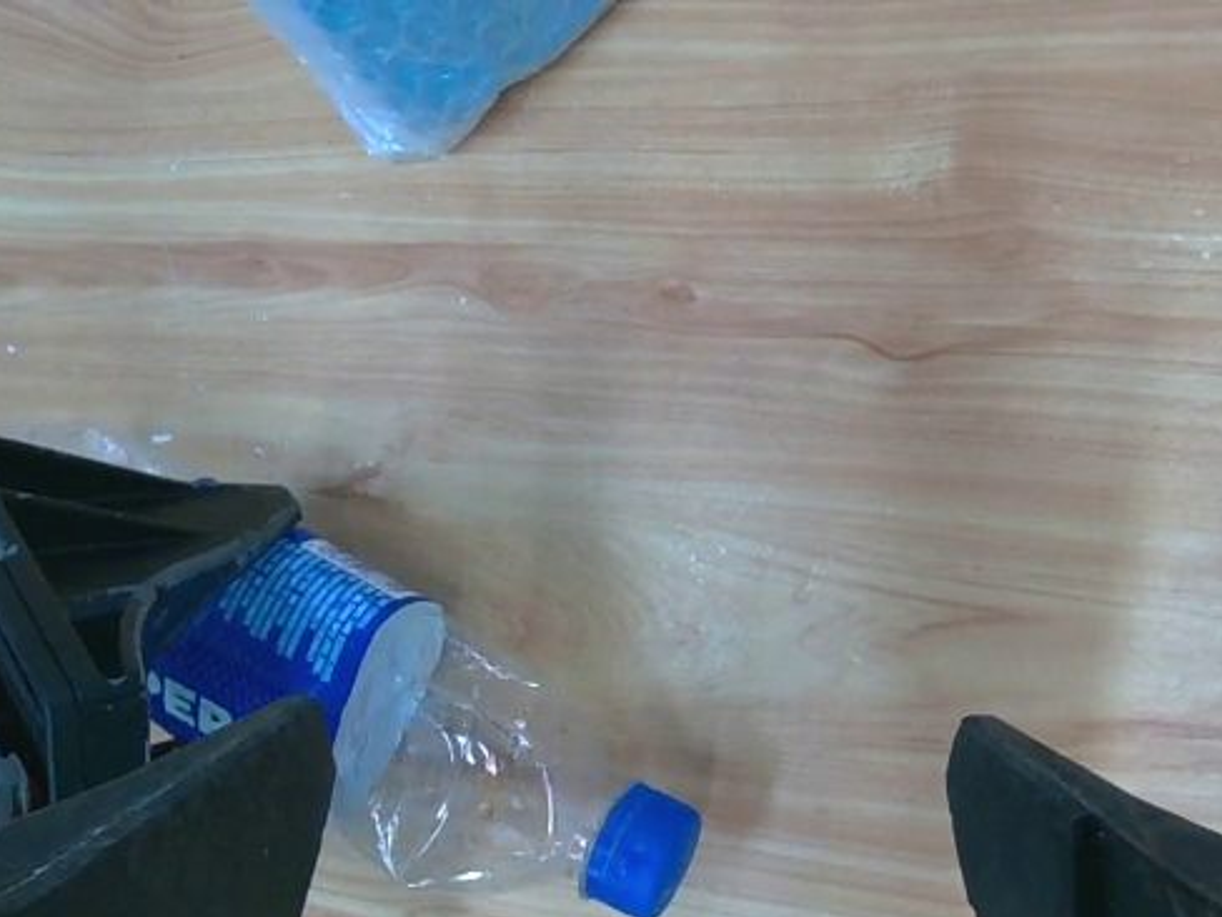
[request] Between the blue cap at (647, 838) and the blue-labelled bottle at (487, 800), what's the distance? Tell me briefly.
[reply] It comes to 0.064 m.
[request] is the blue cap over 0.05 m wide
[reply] no
